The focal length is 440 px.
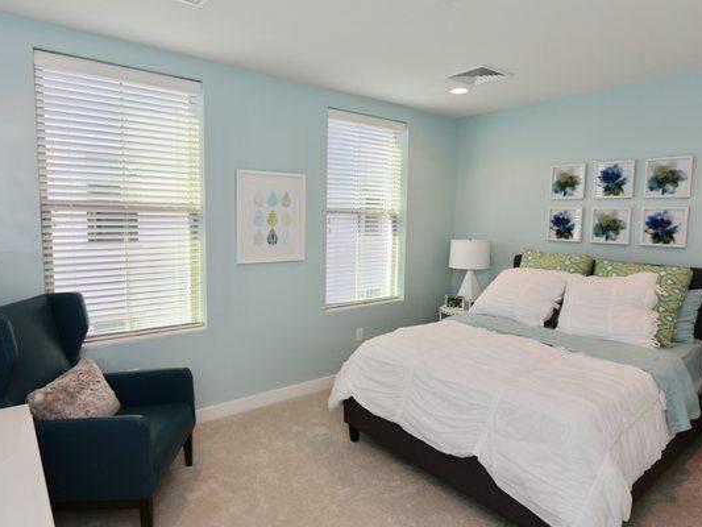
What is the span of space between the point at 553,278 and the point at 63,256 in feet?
10.8

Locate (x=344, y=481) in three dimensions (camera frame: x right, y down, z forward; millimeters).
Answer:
(-38, 1232, 2472)

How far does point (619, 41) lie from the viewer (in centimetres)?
256

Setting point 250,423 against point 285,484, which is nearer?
point 285,484

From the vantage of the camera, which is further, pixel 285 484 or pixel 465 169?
pixel 465 169

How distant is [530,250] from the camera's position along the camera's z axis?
3864 mm

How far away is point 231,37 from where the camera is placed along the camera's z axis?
2.57 metres

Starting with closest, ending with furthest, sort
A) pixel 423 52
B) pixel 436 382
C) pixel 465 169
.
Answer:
pixel 436 382
pixel 423 52
pixel 465 169

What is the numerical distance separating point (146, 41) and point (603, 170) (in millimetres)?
3423

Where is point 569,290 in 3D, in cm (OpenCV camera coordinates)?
(156, 19, 314)

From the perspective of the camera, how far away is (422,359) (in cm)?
250

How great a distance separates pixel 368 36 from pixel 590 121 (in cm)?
212

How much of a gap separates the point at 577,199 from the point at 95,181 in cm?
361

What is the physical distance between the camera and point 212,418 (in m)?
3.15

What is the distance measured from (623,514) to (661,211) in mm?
2333

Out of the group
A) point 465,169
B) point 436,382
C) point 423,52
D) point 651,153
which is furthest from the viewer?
point 465,169

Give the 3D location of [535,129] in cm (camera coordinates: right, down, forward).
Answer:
(165, -119, 393)

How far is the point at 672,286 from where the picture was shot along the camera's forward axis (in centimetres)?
291

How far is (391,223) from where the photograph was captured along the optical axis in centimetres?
425

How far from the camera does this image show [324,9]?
2221mm

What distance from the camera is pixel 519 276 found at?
11.3ft

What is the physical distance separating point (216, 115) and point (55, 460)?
2209 millimetres

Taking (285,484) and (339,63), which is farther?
(339,63)
